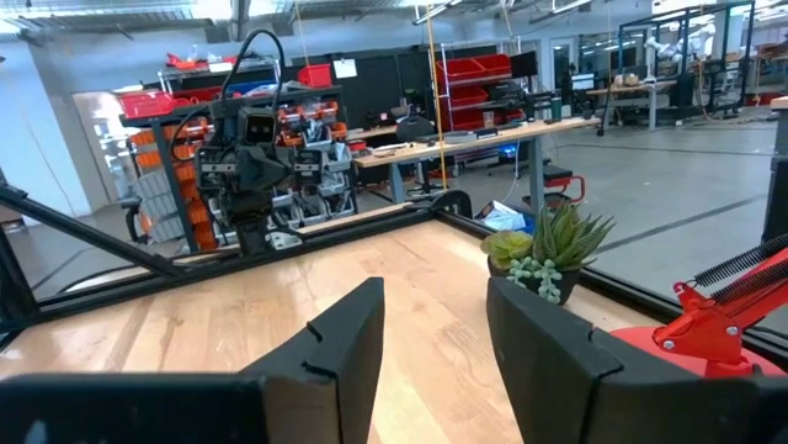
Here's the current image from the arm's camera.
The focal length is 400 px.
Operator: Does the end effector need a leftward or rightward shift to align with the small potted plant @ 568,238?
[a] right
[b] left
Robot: a
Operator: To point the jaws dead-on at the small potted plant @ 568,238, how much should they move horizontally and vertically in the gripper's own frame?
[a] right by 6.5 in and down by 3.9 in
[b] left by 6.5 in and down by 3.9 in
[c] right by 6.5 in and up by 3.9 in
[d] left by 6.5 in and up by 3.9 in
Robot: a
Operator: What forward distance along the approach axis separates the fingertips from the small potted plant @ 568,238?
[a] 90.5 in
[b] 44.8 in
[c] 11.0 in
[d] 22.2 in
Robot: c
